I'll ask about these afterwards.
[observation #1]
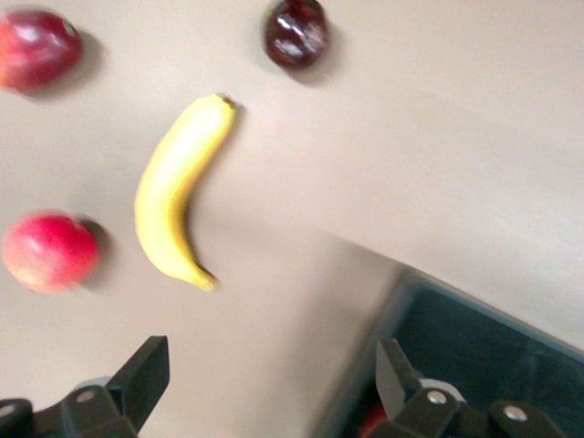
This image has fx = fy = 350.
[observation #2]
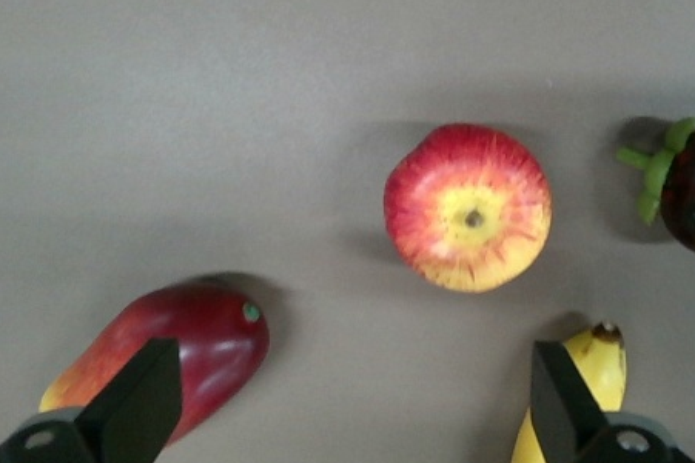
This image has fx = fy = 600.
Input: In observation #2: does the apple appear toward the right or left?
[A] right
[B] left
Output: A
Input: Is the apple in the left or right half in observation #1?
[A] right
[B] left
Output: B
